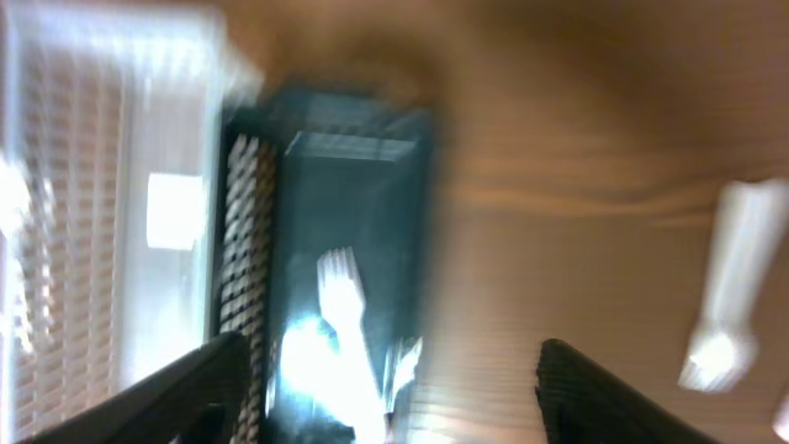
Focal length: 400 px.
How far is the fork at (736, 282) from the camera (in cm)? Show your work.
Physical size ~ 15.8 cm
Opposite edges: (711, 393), (760, 184)
Apparent size = sqrt((760 - 711)**2 + (393 - 184)**2) = 215 px
Depth = focal length * physical size / apparent size = 400 * 15.8 / 215 = 29.4 cm
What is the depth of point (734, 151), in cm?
28.2
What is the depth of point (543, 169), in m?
0.291
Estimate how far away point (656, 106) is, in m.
0.283
